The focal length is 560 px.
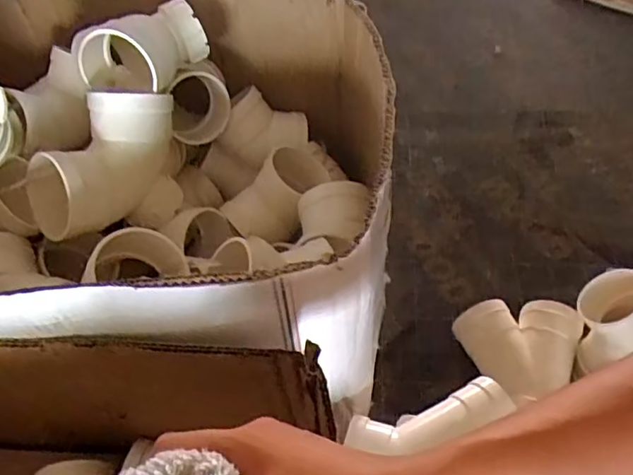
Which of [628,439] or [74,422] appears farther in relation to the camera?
[74,422]

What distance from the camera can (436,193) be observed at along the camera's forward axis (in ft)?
3.371

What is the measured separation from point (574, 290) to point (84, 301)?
0.766m

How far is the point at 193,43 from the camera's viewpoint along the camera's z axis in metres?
0.617

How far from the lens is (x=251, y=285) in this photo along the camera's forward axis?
0.388 m

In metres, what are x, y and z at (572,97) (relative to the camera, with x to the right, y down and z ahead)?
(0.596, -0.325, 1.307)

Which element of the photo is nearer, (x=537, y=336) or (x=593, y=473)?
(x=593, y=473)

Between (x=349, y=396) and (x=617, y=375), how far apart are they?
0.372 meters

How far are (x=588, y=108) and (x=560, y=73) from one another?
0.104 m

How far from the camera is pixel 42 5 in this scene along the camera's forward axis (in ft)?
2.276

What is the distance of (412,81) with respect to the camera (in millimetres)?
1424

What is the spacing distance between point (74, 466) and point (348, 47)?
1.840 feet

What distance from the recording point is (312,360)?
407mm

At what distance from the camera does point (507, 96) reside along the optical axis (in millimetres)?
1256

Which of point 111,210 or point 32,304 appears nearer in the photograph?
point 32,304

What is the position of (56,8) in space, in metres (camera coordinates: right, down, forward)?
(-0.321, -0.284, 0.695)

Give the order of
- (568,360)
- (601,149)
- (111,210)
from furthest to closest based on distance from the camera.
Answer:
(601,149), (568,360), (111,210)

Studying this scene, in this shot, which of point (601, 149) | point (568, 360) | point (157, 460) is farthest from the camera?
point (601, 149)

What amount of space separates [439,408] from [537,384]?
147 mm

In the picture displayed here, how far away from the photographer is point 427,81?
1.401 m

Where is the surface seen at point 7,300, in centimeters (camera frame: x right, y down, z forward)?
(-21.5, 4.3, 39.0)

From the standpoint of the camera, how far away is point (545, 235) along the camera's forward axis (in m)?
0.964

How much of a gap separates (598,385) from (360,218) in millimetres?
298
